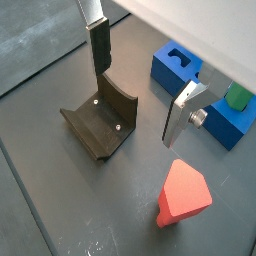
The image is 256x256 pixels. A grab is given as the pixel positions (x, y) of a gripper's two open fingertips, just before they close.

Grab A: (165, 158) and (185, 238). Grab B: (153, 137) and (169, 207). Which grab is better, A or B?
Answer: A

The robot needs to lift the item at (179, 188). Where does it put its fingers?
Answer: [[158, 170], [203, 226]]

